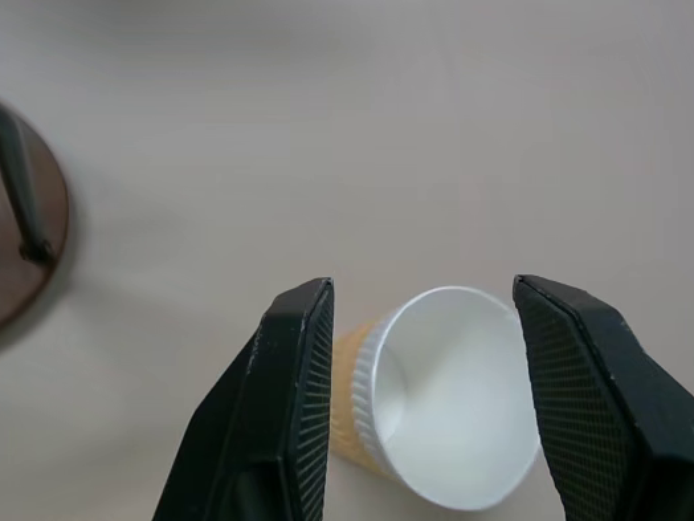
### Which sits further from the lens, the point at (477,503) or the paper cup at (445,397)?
paper cup at (445,397)

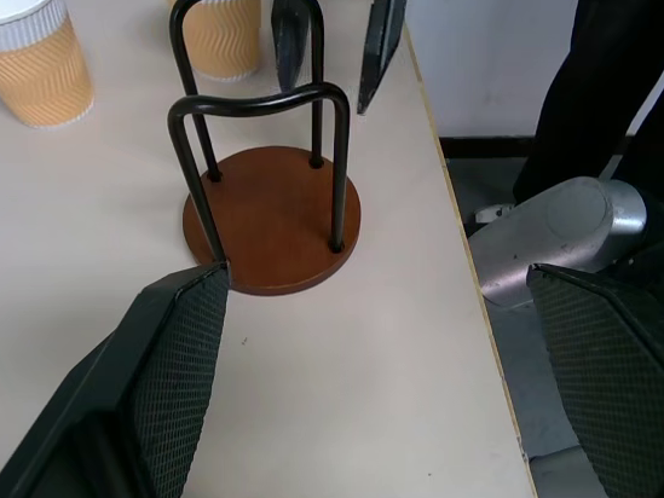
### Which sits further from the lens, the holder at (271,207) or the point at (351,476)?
holder at (271,207)

